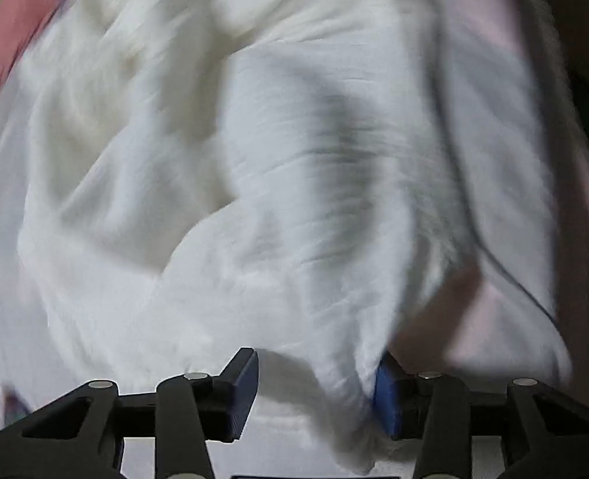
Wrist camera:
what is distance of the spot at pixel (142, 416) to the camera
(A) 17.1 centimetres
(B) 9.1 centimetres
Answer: (B) 9.1 centimetres
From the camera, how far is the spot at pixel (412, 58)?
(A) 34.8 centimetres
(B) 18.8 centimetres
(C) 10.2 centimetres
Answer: (B) 18.8 centimetres
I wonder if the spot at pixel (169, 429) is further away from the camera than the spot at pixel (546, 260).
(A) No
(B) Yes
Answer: (A) No
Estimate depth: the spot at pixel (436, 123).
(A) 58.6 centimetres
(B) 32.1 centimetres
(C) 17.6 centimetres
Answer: (C) 17.6 centimetres
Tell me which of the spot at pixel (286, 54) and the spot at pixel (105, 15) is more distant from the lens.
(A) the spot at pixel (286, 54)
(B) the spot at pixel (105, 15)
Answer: (B) the spot at pixel (105, 15)
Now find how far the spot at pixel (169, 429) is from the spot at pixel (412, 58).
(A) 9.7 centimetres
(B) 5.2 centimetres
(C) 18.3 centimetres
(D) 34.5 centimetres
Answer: (C) 18.3 centimetres
